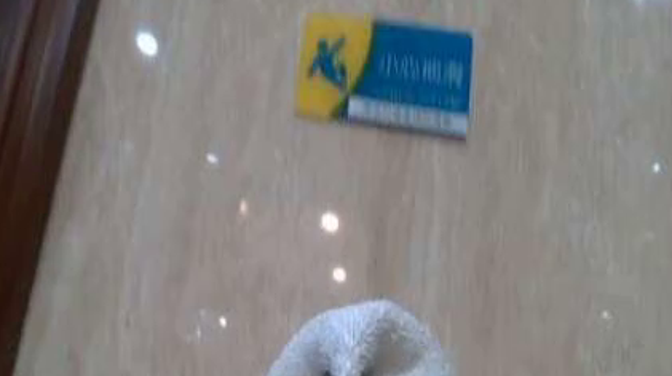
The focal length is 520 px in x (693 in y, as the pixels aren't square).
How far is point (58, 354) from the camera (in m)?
0.326
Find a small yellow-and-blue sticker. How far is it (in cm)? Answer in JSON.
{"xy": [371, 72], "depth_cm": 34.7}
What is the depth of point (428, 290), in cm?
31.8
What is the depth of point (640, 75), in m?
0.337
